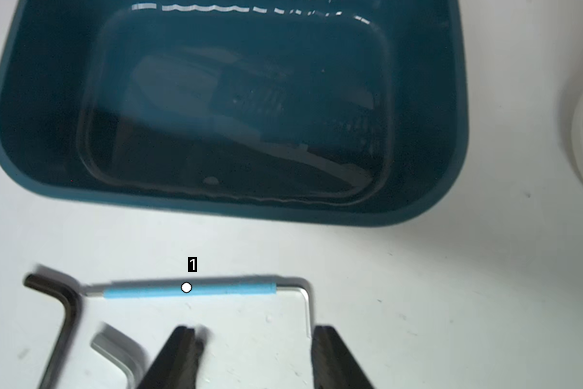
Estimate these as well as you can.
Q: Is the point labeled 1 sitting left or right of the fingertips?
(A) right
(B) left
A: B
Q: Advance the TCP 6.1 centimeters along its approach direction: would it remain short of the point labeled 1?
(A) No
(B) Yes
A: B
